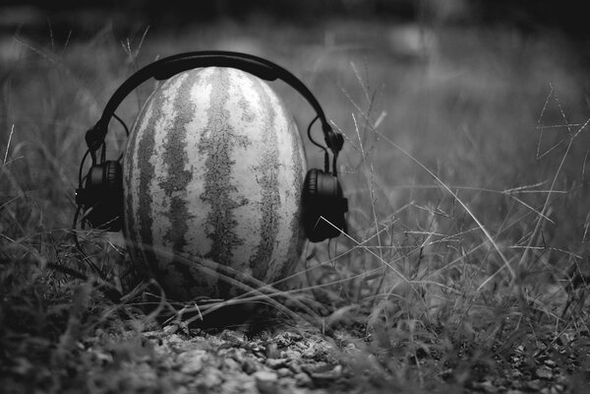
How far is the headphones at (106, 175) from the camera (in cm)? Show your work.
Endpoints: (85, 142), (344, 142)
Real size ≈ 23.7 cm
Apparent size = 344 - 85 = 259 px
Focal length ≈ 1080 px
Depth = focal length * real size / apparent size = 1080 * 23.7 / 259 = 98.8 cm
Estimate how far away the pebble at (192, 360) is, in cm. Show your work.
Endpoints: (177, 357), (207, 357)
Real size ≈ 2.6 cm
Apparent size = 207 - 177 = 30 px
Depth = focal length * real size / apparent size = 1080 * 2.6 / 30 = 93.6 cm
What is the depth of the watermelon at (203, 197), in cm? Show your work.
Endpoints: (215, 66), (215, 298)
Real size ≈ 20.6 cm
Apparent size = 298 - 66 = 232 px
Depth = focal length * real size / apparent size = 1080 * 20.6 / 232 = 95.9 cm
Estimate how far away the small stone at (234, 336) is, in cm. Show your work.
Endpoints: (221, 333), (245, 339)
Real size ≈ 2.3 cm
Apparent size = sqrt((245 - 221)^2 + (339 - 333)^2) = 25 px
Depth = focal length * real size / apparent size = 1080 * 2.3 / 25 = 99.4 cm
